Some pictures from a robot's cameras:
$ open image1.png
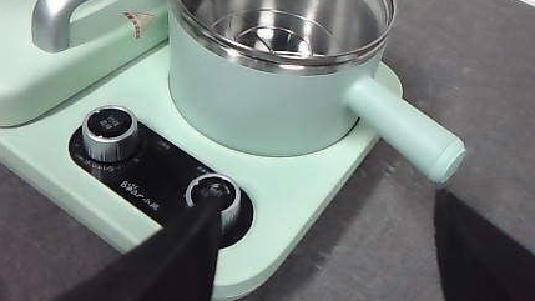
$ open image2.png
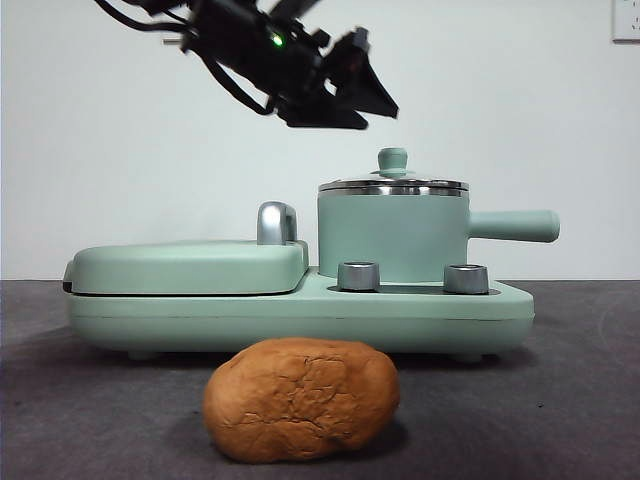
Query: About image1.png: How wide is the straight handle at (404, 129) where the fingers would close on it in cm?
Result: 2.9 cm
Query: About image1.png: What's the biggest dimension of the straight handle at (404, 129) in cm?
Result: 8.4 cm
